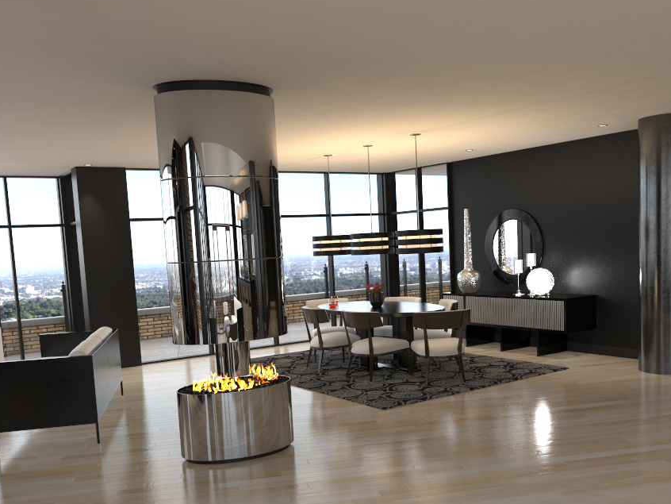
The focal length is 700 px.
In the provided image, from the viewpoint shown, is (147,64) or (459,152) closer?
(147,64)

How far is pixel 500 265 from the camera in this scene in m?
10.1

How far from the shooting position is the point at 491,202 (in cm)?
1028

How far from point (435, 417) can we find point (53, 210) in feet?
22.9

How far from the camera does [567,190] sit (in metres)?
9.16

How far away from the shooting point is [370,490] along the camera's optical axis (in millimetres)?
4312

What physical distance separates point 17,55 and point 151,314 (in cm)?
618

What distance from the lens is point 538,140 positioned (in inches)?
354

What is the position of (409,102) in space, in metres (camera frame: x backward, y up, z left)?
(-6.15, 1.27, -0.64)

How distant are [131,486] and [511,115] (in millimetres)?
4888

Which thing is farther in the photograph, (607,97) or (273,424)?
(607,97)

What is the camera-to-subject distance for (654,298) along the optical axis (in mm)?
7415

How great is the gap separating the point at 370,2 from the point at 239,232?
2.03m

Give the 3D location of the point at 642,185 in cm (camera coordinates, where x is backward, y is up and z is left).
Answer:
(-756, 71, -329)

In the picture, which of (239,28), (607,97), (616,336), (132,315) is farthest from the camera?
(132,315)

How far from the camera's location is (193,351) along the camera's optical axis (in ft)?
33.9

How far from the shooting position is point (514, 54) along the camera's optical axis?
15.4 feet

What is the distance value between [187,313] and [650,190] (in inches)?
202

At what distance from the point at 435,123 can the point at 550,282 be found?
9.54ft

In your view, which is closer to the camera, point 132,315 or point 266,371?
point 266,371

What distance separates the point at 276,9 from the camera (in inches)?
143

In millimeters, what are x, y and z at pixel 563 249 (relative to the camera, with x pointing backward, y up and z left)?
(-9232, 29, -3012)

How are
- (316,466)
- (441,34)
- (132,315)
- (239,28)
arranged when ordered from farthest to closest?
1. (132,315)
2. (316,466)
3. (441,34)
4. (239,28)
